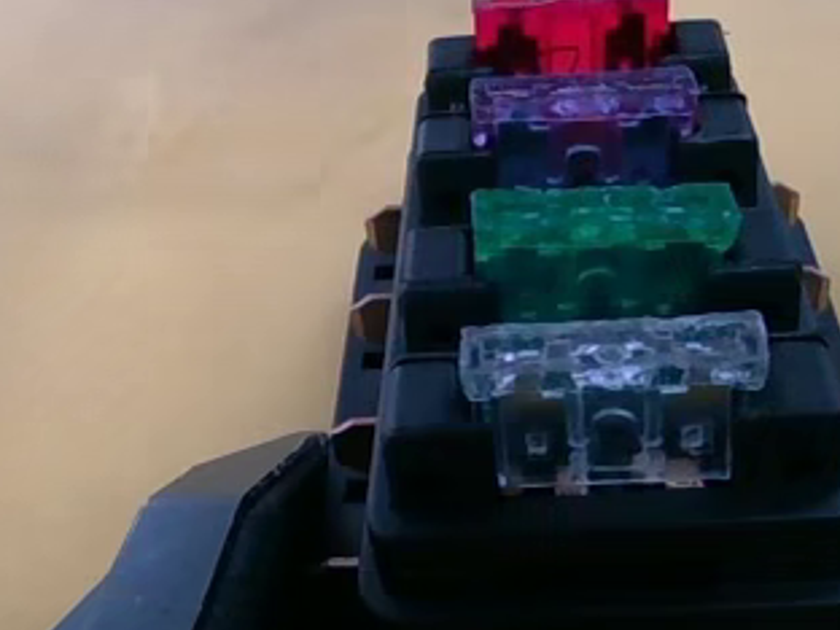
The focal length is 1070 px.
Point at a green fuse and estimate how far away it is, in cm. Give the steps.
Pixel: (601, 249)
Edges: (475, 256), (731, 249)
Span in the image = sqrt((731 - 475)^2 + (256 - 249)^2) = 256 px
Real span: about 2.2 cm
Distance = focal length * real span / span in the image = 1070 * 2.2 / 256 = 9.2 cm
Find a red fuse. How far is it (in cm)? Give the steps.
Pixel: (572, 17)
Edges: (474, 38), (669, 19)
Span in the image = sqrt((669 - 474)^2 + (38 - 19)^2) = 196 px
Real span: about 2.3 cm
Distance = focal length * real span / span in the image = 1070 * 2.3 / 196 = 12.6 cm
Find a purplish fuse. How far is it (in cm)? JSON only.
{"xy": [588, 100], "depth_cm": 11.1}
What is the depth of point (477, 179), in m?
0.11
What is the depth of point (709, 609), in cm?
7.7
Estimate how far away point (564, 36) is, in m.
0.12
